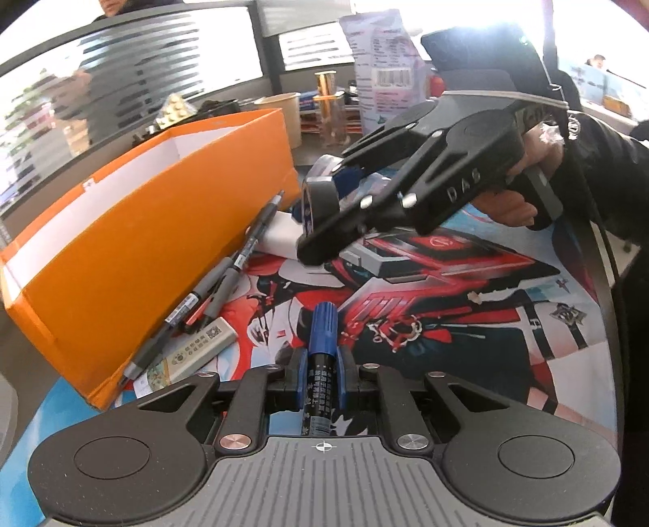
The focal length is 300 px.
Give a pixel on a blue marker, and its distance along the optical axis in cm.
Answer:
(323, 324), 14.3 cm

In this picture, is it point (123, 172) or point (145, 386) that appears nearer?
point (145, 386)

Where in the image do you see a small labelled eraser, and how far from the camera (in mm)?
(195, 357), 175 mm

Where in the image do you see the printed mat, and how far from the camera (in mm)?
(467,324), 174 mm

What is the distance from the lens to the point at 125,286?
16.0cm

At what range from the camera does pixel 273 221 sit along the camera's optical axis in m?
0.253

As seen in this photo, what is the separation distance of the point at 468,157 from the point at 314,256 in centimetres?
9.1

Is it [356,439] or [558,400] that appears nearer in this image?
[356,439]

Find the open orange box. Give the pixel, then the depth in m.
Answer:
(134, 243), 0.161 m

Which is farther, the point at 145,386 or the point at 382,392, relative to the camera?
the point at 145,386

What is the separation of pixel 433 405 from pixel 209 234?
0.637 feet

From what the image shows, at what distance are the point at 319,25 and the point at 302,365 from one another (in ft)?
2.308

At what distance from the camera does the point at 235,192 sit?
9.12 inches

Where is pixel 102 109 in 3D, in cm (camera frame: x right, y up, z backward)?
(-36.1, 27.6, -32.9)

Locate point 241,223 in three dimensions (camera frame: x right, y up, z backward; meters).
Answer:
(-0.071, 0.047, -0.247)

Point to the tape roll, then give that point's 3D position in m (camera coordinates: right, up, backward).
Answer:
(323, 199), at (-0.001, 0.045, -0.164)

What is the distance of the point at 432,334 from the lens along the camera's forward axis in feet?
0.572

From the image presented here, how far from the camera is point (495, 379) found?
0.143 m

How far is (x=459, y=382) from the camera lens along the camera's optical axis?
3.38 inches

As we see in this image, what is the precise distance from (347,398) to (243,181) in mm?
203

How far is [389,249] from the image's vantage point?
0.240 m

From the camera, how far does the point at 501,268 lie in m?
0.205
